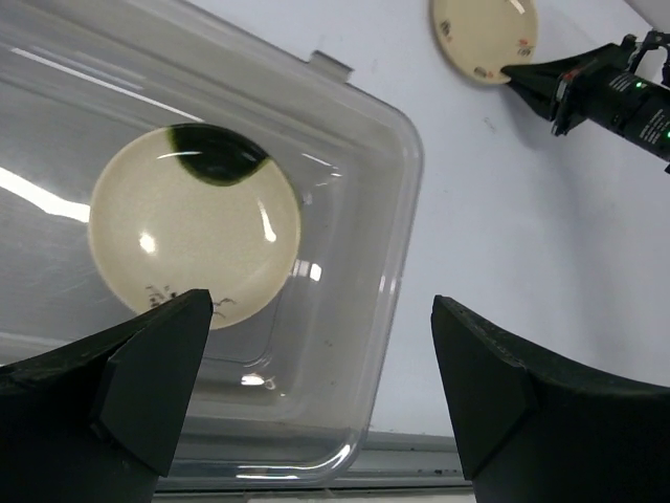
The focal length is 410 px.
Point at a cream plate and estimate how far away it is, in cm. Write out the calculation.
Position in the image: (194, 209)
Edge pixels: (91, 201), (298, 244)
Span in the image = √((298 − 91)² + (244 − 201)²) = 211 px
Real span ≈ 14.9 cm
Distance = focal length × real span / span in the image = 410 × 14.9 / 211 = 29.0 cm
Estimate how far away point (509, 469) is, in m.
0.083
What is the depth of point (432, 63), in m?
0.471
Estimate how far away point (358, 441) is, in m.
0.324
